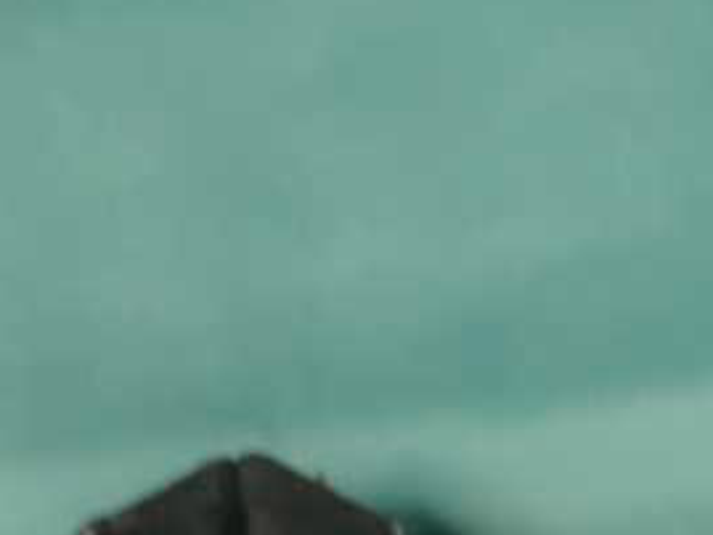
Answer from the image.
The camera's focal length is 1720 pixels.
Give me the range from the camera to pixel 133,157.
41.6 centimeters
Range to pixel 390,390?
43.3 centimeters
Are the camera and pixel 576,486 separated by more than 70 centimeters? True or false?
false
